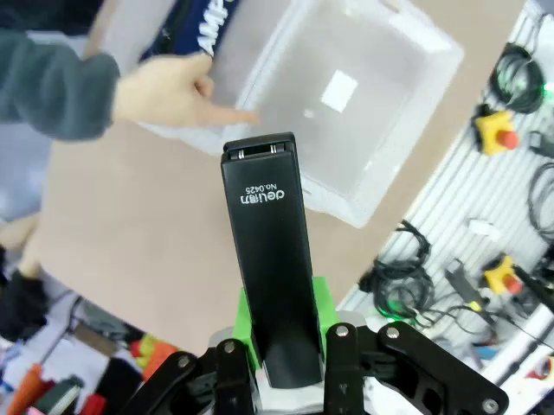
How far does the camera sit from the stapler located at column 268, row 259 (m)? 0.128 m
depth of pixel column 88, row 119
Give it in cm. 24.6 cm
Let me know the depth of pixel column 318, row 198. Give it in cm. 43.9 cm
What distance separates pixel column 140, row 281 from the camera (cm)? 52.3 cm
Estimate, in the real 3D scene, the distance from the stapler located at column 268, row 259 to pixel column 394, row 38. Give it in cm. 43.4 cm
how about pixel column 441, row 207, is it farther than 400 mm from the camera yes
